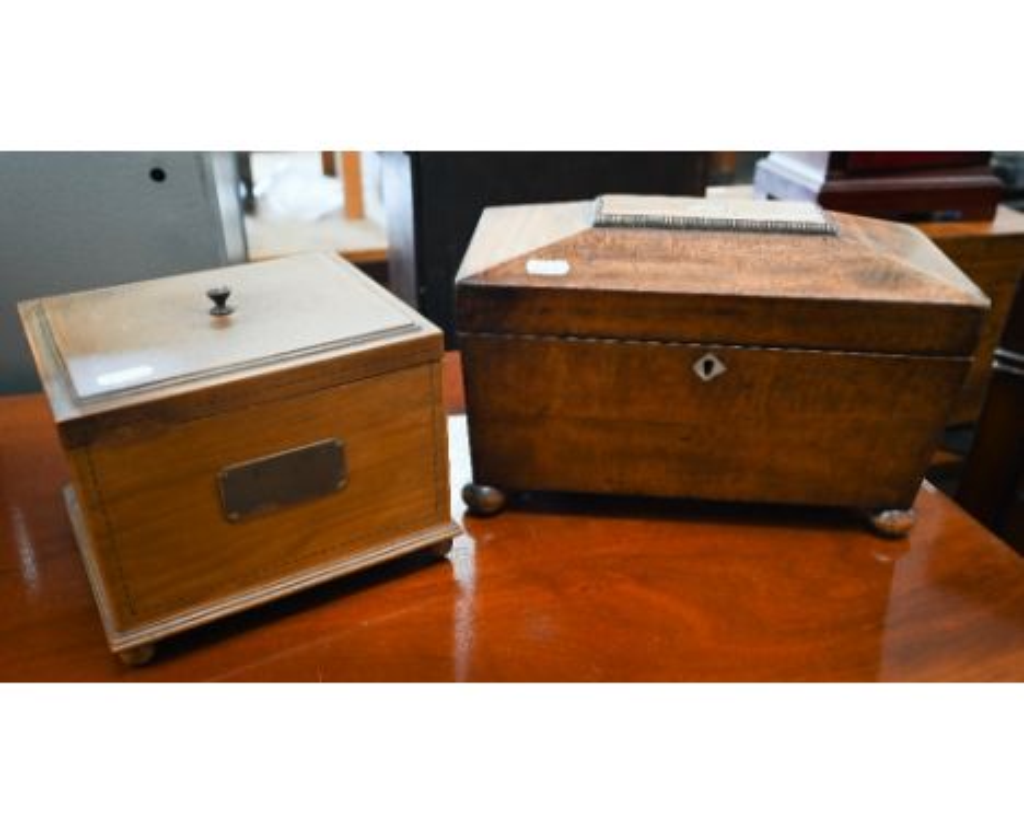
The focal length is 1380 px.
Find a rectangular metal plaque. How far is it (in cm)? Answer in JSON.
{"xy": [283, 478], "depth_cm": 75.7}
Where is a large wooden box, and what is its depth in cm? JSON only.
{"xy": [707, 351], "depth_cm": 79.7}
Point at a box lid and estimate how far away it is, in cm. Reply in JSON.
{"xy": [716, 279], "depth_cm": 79.4}
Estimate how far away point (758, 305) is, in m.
0.781
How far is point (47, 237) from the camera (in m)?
0.987
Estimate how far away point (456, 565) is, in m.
0.837
